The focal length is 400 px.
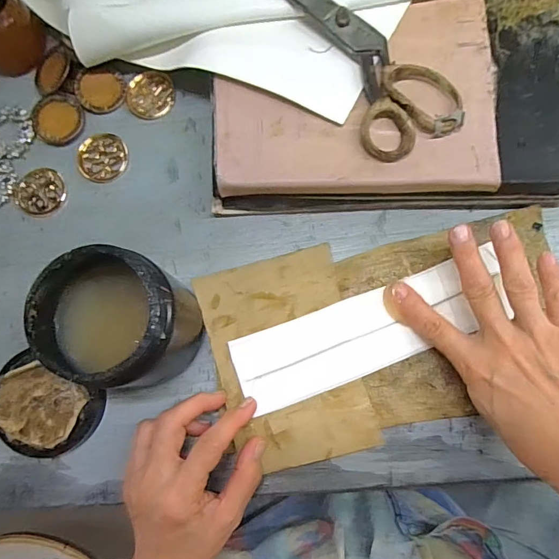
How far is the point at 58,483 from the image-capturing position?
1.045ft

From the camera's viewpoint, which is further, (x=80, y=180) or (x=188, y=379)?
(x=80, y=180)

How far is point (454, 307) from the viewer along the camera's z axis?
1.090 ft

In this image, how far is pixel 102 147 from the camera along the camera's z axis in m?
0.391

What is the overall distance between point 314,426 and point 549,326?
182 millimetres

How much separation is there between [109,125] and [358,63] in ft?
0.762

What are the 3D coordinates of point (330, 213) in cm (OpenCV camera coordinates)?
(4.6, -5.6, 36.6)

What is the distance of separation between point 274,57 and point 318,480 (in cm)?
34.9

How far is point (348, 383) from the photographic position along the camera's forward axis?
1.052ft

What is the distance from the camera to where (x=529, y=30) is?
34.8cm

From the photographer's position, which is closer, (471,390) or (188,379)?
(471,390)

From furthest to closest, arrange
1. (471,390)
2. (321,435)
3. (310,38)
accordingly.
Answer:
(310,38), (321,435), (471,390)

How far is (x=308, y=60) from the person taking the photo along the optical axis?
0.351 m

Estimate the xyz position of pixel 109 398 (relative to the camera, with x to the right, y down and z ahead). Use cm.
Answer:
(-14.4, 10.3, 33.3)

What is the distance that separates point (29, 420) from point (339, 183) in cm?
30.8

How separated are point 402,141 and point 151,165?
0.736 feet

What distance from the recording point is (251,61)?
0.353 meters

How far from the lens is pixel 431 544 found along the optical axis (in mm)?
331

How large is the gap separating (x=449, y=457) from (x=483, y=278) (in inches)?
5.70

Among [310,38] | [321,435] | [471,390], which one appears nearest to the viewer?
[471,390]

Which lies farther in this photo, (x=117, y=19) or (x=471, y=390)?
(x=117, y=19)

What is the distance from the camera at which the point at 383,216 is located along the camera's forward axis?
14.29 inches

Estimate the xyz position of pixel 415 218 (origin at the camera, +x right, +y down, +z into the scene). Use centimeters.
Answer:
(12.0, -5.1, 36.1)
